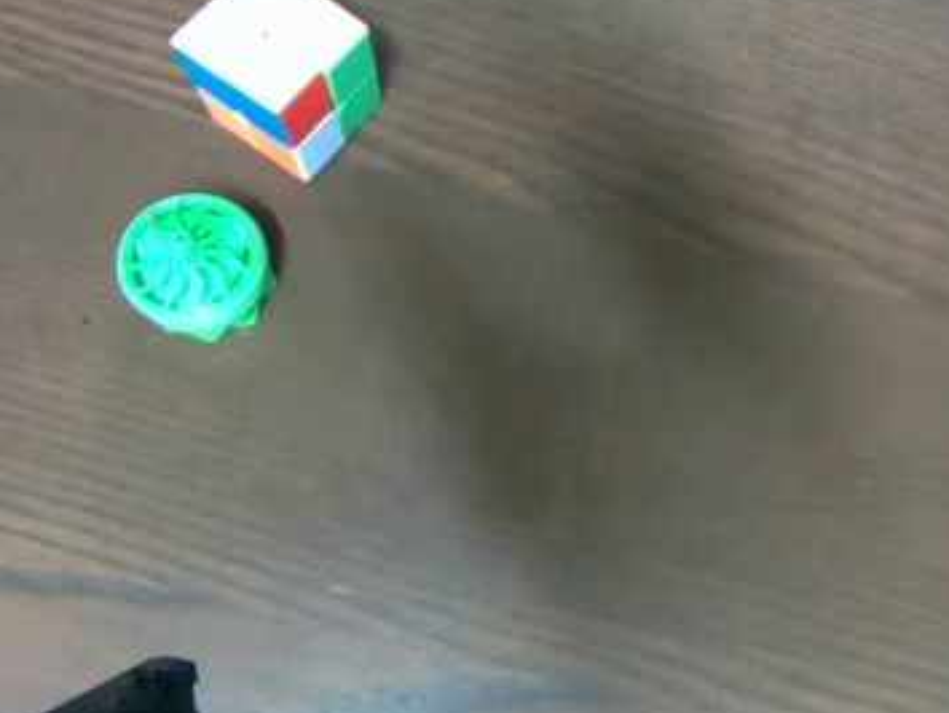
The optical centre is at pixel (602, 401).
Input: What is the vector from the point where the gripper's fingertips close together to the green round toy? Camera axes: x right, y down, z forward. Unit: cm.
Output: (-14.6, -7.9, 21.9)
